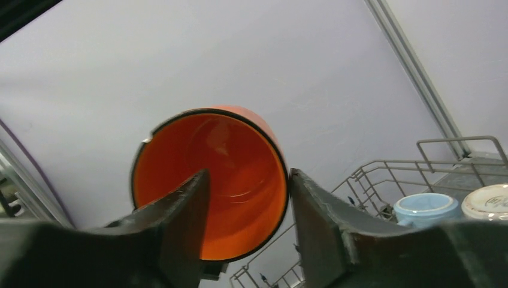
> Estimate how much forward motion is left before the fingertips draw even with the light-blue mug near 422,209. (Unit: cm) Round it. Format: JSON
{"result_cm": 12}
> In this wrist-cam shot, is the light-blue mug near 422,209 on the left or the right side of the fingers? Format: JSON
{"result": "right"}
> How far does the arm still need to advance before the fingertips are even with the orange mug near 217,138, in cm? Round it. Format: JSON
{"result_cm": 4}
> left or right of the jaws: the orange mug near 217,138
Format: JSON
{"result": "left"}
